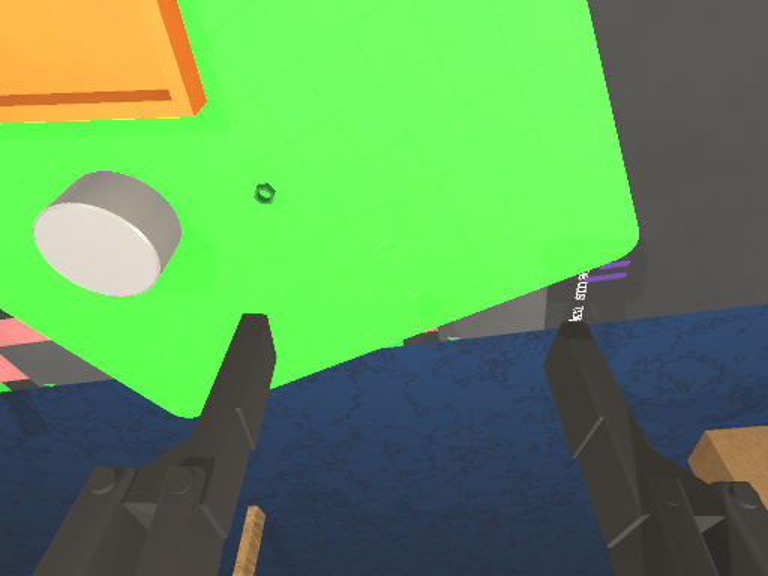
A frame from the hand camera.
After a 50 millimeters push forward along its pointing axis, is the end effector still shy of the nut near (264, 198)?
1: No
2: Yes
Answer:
2
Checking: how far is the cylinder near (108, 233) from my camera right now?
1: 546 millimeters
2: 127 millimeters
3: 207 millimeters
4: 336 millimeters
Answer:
3
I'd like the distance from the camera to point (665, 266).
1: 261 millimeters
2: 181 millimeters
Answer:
1
